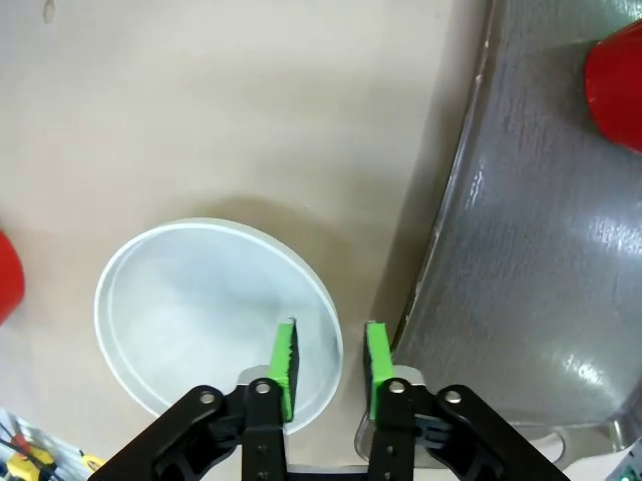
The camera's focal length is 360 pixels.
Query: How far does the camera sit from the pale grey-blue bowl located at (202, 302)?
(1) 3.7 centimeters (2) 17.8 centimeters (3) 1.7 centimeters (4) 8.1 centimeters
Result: 2
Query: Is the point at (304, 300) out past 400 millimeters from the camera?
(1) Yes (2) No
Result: 2
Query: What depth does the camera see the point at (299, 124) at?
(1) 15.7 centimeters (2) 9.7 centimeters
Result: 1
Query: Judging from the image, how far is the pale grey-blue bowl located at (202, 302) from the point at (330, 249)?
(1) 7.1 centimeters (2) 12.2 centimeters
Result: 1
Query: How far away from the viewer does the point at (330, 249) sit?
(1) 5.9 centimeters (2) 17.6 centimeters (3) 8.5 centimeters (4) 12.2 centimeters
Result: 2
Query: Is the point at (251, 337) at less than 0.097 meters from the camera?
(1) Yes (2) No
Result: 2
